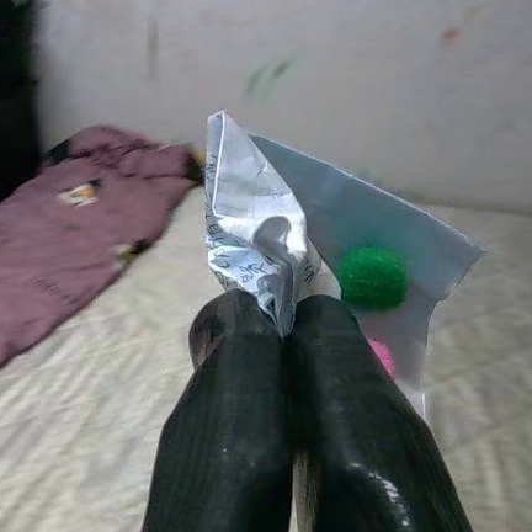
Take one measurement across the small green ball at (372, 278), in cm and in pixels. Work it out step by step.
Physical span: about 1.8 cm
Edge pixels: (372, 246), (372, 310)
Span in the image = 310 - 246 = 64 px
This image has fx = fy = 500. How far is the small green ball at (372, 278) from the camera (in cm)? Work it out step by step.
Distance = focal length * physical span / span in the image = 500 * 1.8 / 64 = 14.1 cm
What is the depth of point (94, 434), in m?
0.598
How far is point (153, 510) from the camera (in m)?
0.058
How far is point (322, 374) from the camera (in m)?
0.070
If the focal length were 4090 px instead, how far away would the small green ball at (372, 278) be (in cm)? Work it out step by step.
Distance = focal length * physical span / span in the image = 4090 * 1.8 / 64 = 115.0 cm
